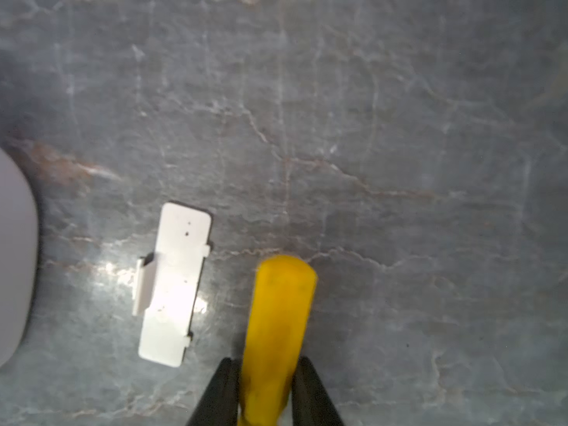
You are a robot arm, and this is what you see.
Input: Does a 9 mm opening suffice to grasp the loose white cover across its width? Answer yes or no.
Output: No.
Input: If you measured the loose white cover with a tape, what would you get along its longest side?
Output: 59 mm.
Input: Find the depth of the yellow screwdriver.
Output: 80 mm.
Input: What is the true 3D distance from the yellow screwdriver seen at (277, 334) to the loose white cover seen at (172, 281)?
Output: 41 mm.
